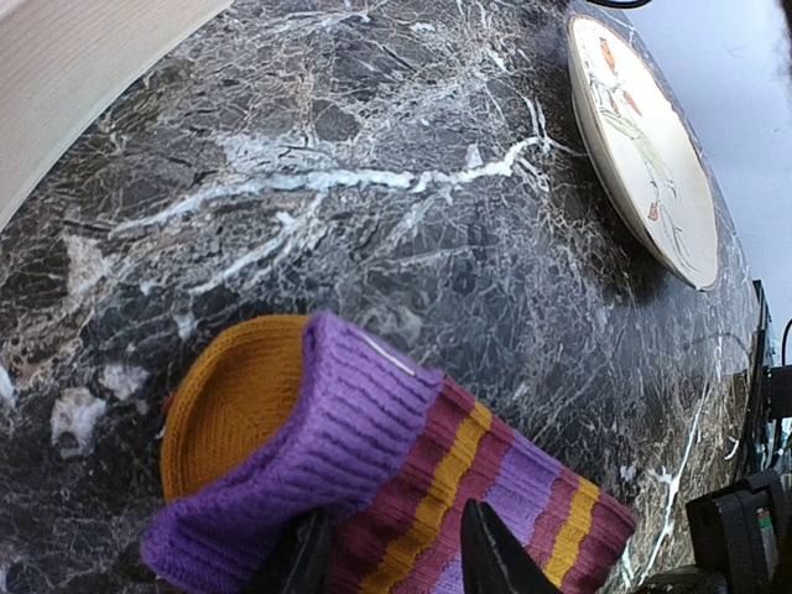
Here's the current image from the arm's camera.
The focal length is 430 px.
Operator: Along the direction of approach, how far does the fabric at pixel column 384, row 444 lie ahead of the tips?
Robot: About 0.012 metres
